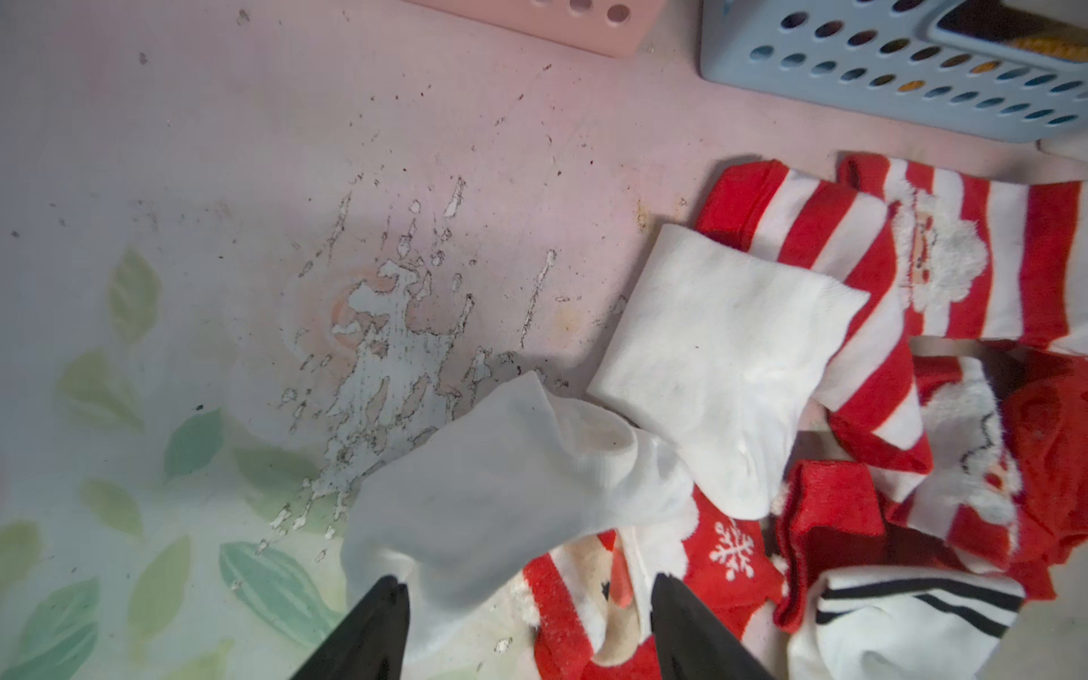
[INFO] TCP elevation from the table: 7 cm
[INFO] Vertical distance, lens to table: 16 cm
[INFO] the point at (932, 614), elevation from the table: 3 cm
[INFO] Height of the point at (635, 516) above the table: 4 cm
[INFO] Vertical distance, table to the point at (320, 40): 0 cm
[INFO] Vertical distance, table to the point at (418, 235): 0 cm
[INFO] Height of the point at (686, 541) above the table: 2 cm
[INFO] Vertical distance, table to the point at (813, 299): 4 cm
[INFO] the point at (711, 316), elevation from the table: 2 cm
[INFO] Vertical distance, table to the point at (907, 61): 4 cm
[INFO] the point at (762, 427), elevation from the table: 3 cm
